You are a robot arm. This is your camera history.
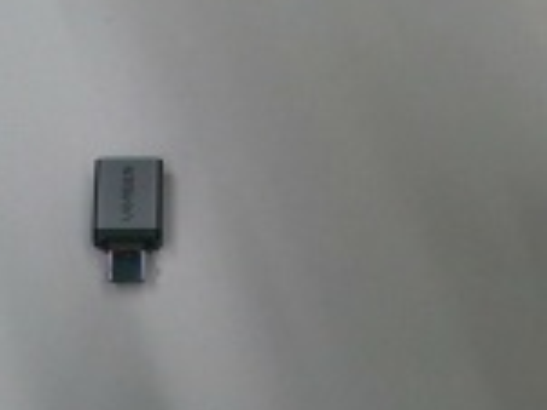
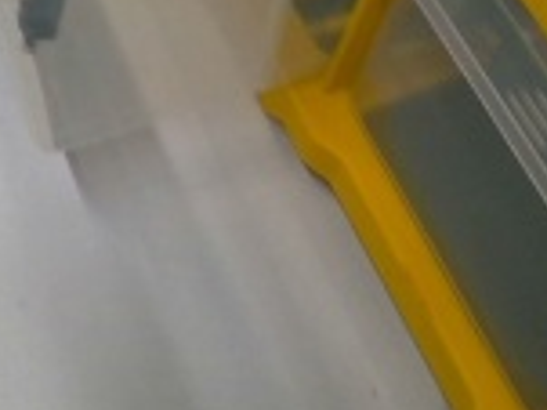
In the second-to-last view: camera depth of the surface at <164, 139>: 17.5 centimetres
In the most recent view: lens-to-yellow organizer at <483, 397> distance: 21.2 centimetres
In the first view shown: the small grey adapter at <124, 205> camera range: 16.0 centimetres
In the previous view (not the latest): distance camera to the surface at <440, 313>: 16.7 centimetres
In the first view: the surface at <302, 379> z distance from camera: 15.9 centimetres
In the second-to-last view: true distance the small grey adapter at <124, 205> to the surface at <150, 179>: 0.8 centimetres
